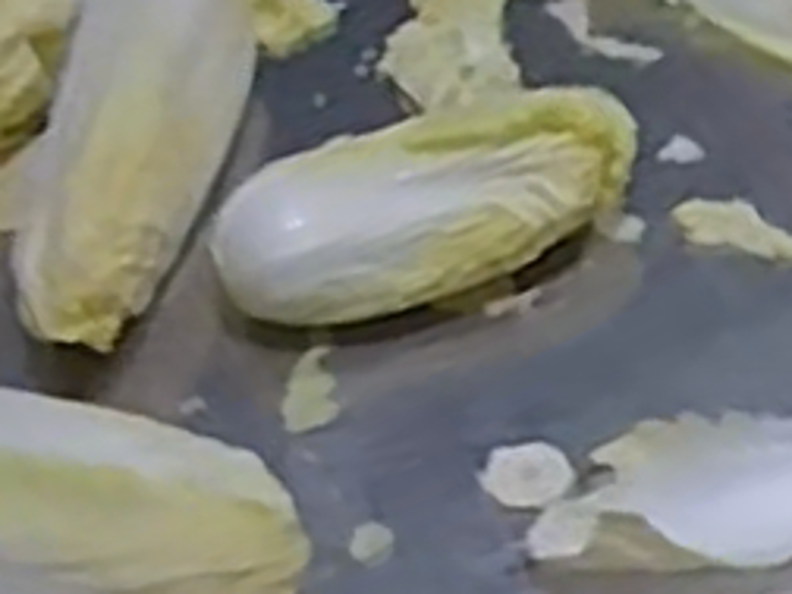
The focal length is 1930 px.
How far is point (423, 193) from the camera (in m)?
0.871
